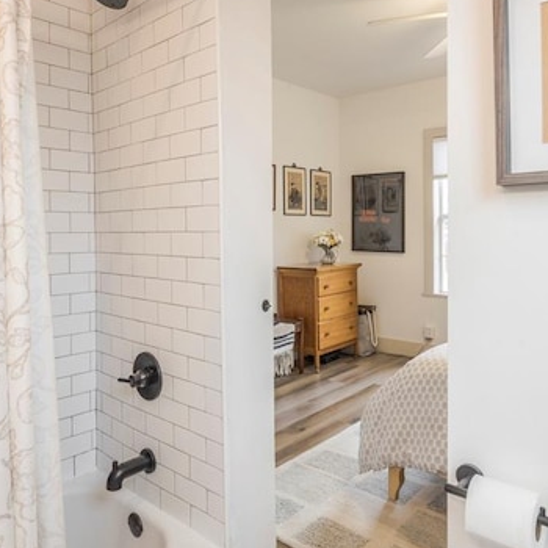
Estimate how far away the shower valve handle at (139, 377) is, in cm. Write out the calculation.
Edge pixels: (155, 356), (130, 387)
True size ≈ 13.1 cm
Apparent size = √((155 − 130)² + (387 − 356)²) = 40 px
Focal length ≈ 490 px
Distance = focal length × true size ÷ apparent size = 490 × 13.1 ÷ 40 = 160.5 cm
